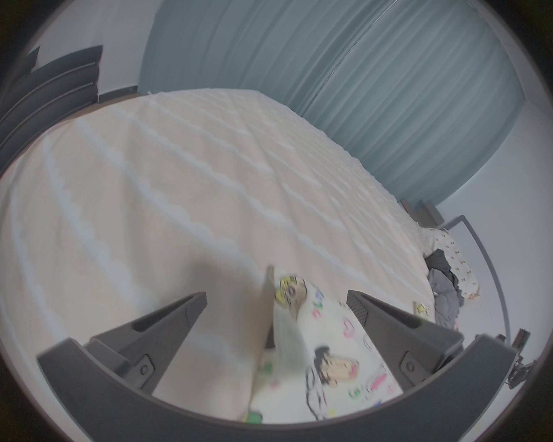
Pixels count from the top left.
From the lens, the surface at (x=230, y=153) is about 8.7 in away.
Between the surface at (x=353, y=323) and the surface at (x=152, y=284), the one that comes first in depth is the surface at (x=152, y=284).
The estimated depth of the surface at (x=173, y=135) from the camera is 7.3 in.
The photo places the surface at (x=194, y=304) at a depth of 3.0 in.
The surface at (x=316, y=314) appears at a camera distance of 5.1 in.
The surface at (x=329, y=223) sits 9.7 in from the camera.
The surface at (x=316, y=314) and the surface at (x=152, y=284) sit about 5.8 in from each other.
